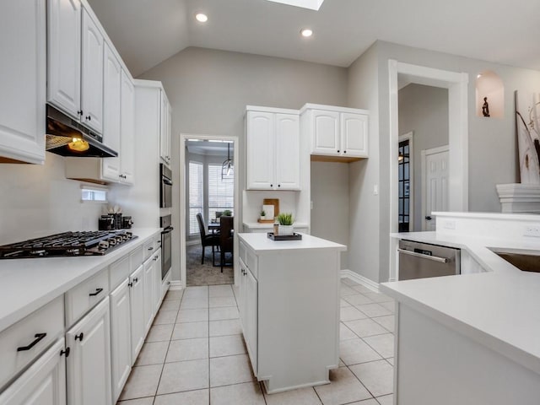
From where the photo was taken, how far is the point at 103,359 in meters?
1.28

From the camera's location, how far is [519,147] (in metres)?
4.03

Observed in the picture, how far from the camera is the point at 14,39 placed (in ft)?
3.48

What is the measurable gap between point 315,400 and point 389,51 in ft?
13.1

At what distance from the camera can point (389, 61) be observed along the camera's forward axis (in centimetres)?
344

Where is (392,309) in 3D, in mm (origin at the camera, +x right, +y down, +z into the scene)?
(1408, 1224, 2936)

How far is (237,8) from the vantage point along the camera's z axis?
2.95m

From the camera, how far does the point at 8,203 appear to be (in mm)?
1466

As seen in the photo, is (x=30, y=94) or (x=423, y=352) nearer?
(x=423, y=352)

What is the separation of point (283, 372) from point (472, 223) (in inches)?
84.5

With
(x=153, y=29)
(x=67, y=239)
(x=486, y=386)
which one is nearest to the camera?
(x=486, y=386)

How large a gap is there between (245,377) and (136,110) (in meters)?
2.90

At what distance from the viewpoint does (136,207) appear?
2920mm

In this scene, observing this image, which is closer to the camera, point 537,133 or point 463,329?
point 463,329

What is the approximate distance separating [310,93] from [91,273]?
3.90 m

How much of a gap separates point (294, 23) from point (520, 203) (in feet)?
12.3

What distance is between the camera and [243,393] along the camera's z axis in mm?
1641

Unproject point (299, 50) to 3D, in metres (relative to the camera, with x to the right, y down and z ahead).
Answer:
(0.43, -2.24, 3.76)

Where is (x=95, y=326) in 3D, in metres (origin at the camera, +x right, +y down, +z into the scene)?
(-0.82, 0.59, 1.21)

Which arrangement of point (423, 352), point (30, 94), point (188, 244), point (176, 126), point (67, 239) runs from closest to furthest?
point (423, 352), point (30, 94), point (67, 239), point (176, 126), point (188, 244)

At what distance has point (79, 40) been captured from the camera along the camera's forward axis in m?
1.60

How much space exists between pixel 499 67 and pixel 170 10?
4825 mm

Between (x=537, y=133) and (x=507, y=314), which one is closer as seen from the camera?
(x=507, y=314)
